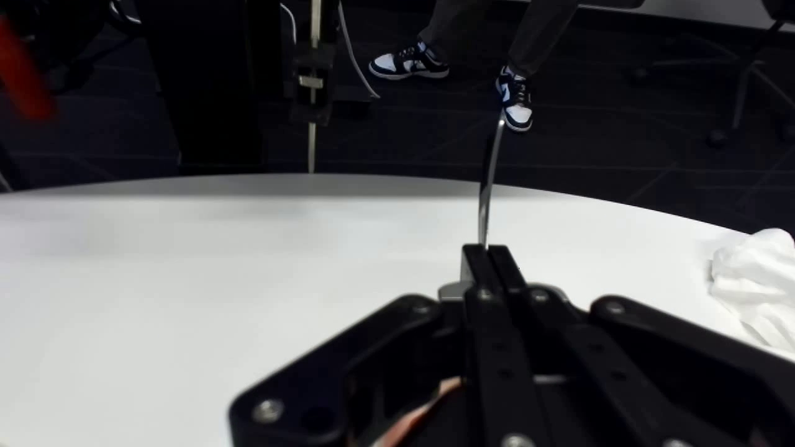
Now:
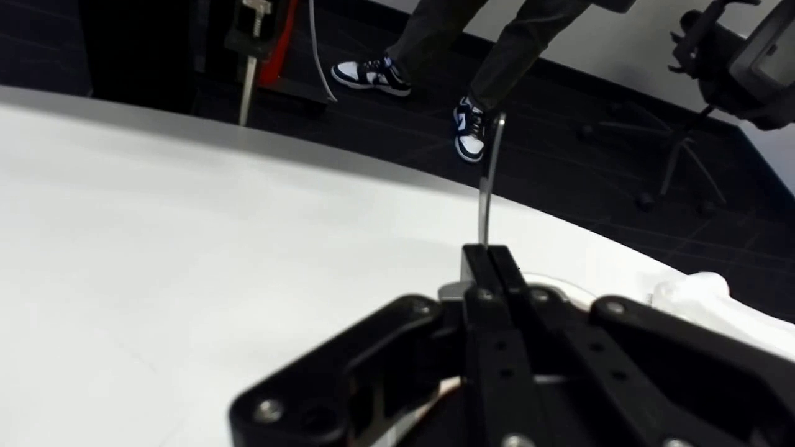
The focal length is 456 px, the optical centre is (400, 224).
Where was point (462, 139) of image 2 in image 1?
[508, 110]
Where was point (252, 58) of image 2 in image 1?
[312, 124]
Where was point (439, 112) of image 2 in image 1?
[481, 86]
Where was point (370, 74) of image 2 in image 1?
[407, 63]
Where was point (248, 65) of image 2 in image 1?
[308, 127]
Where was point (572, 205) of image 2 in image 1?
[635, 157]
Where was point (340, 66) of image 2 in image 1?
[377, 60]
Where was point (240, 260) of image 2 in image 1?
[329, 292]
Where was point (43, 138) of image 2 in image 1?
[163, 217]
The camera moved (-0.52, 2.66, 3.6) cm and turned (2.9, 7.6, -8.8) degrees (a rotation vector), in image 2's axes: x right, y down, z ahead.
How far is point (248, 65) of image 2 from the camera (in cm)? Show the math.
Same point in image 1: (308, 127)
Lens distortion: small
Corrected for the turn = (308, 127) rotated by (-2.9, -7.6, 8.8) degrees = (259, 130)
Parallax in y = 130 − 65 = 65 px
Pixels from centre = 130 − 224 = -94 px
Depth = (focal length × move down − pixels from centre × move ahead) ÷ parallax = (456 × 2.66 − (-94) × 3.6) ÷ 65 = (1212.96 − (-338.4)) ÷ 65 = 1551.36 ÷ 65 = 23.9 cm
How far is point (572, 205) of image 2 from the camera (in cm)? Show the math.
Same point in image 1: (635, 157)
Lens distortion: small
Corrected for the turn = (635, 157) rotated by (-2.9, -7.6, 8.8) degrees = (568, 213)
Parallax in y = 213 − 205 = 8 px, too small to triangulate
Depth by eye ≈ 167.9 cm
